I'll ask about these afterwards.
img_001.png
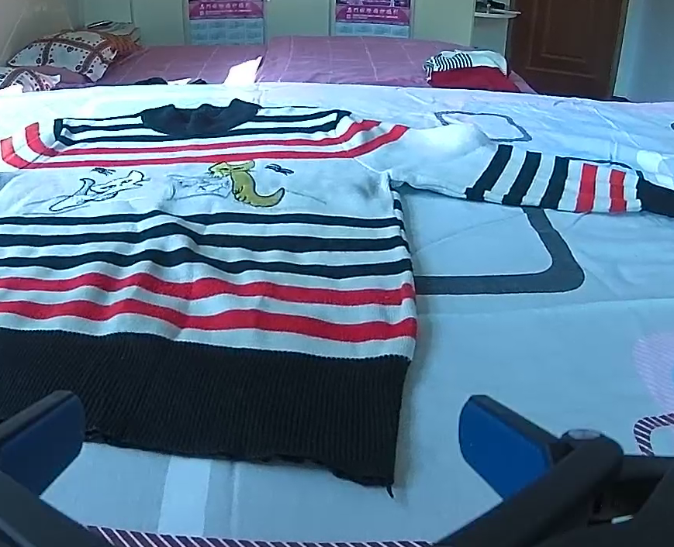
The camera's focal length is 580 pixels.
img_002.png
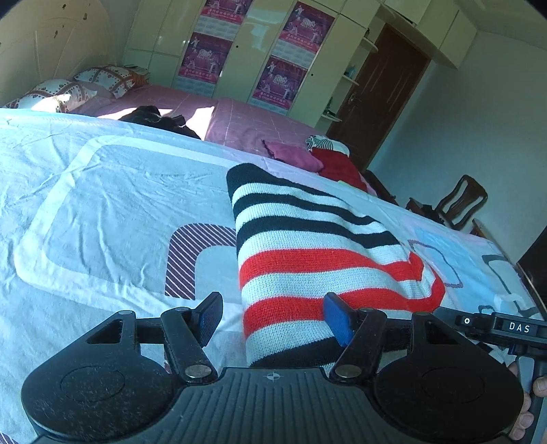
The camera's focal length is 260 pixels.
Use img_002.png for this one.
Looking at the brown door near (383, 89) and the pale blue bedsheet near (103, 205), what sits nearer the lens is the pale blue bedsheet.
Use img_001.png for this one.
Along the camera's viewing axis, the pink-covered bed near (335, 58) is 2.03 m out.
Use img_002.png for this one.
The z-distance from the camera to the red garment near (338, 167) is 1.28 m.
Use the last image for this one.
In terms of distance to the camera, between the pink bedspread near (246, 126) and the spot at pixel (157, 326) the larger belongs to the pink bedspread near (246, 126).
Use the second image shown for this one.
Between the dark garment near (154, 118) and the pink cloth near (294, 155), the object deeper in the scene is the pink cloth.
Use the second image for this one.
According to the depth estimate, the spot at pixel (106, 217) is 0.19 m from the camera.
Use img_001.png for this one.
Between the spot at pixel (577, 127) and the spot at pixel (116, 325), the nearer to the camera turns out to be the spot at pixel (116, 325).
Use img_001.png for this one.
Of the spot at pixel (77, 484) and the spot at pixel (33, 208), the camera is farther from the spot at pixel (33, 208).
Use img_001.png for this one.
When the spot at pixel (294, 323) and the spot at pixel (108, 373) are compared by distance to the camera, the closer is the spot at pixel (108, 373).
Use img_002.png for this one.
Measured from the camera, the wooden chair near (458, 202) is 2.11 m away.
